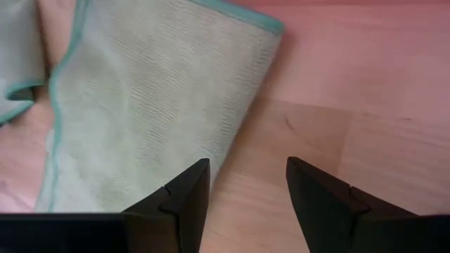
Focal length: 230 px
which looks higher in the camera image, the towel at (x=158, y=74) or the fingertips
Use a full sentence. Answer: In the camera image, the towel at (x=158, y=74) appears higher than the fingertips.
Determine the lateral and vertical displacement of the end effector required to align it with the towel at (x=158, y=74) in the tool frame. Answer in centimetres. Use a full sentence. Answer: The sideways and vertical offset from the gripper's axis to the towel at (x=158, y=74) is 6 centimetres left and 4 centimetres up.
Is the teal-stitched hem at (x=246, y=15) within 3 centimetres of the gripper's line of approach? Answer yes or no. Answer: no
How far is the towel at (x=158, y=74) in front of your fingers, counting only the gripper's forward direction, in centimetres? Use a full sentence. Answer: The gripper's remaining advance to be level with the towel at (x=158, y=74) is 6 centimetres.
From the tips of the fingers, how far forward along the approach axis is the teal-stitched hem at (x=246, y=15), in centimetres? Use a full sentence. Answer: Moving straight along its axis, the tool tip reaches the level of the teal-stitched hem at (x=246, y=15) after 4 centimetres.
